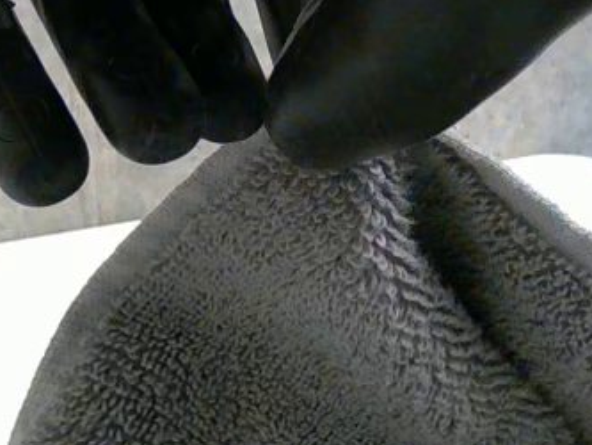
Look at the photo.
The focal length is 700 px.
Tell which is farther away: the point at [9, 353] or the point at [18, 210].
A) the point at [18, 210] B) the point at [9, 353]
A
I want to know how far the point at [25, 15] is from the camera.
A) 23.5 inches B) 47.7 inches C) 11.5 inches
A
Find the distance between the point at [571, 41] and the point at [552, 130].
A) 21.3 inches B) 4.9 inches C) 10.2 inches D) 2.3 inches
B
Please tell me whether the point at [571, 41] or the point at [11, 299] is farther from the camera.
A) the point at [571, 41] B) the point at [11, 299]
A
From where this photo was taken, how far away is the point at [548, 123]?
A) 8.5 inches B) 18.2 inches C) 38.9 inches D) 4.0 inches
C
